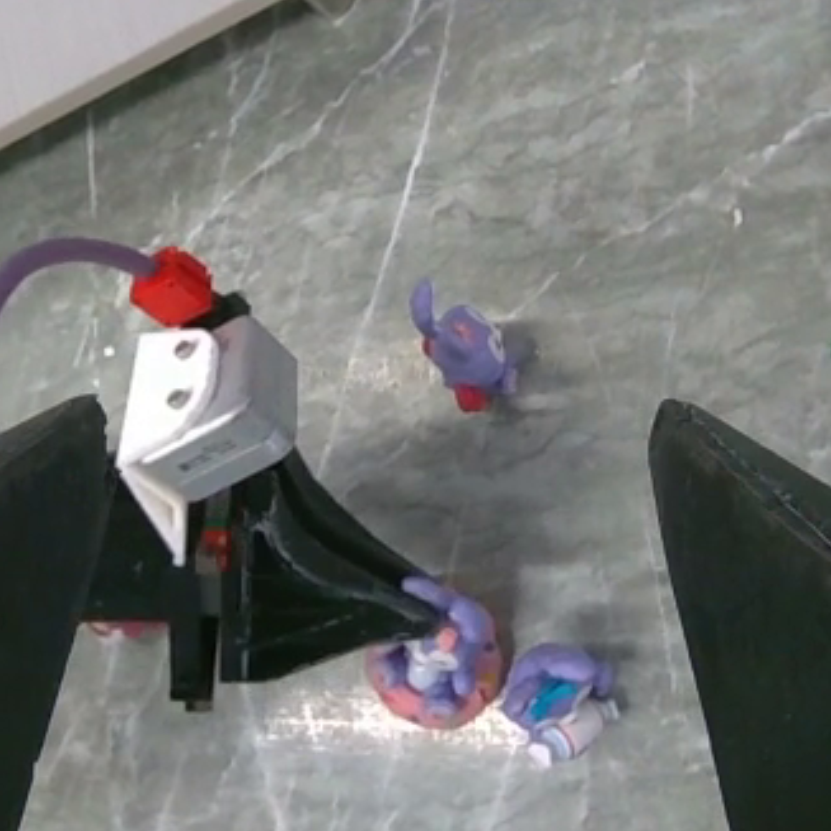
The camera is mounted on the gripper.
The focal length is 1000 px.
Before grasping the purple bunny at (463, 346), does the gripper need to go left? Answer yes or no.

no

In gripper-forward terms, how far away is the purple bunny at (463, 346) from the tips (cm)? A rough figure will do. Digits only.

17

